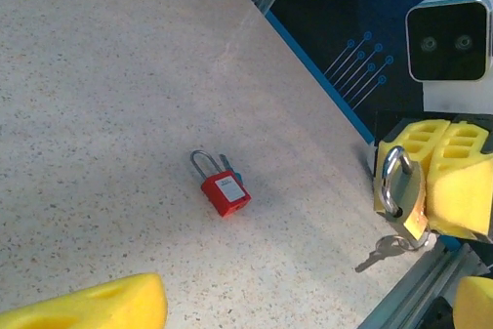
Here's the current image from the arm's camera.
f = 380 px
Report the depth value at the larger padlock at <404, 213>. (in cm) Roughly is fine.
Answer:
It's 14 centimeters away.
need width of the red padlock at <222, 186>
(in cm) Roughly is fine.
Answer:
roughly 4 centimeters
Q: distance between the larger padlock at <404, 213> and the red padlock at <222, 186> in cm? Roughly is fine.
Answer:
Approximately 32 centimeters.
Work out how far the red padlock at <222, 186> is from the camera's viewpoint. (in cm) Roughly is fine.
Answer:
I'd estimate 43 centimeters.
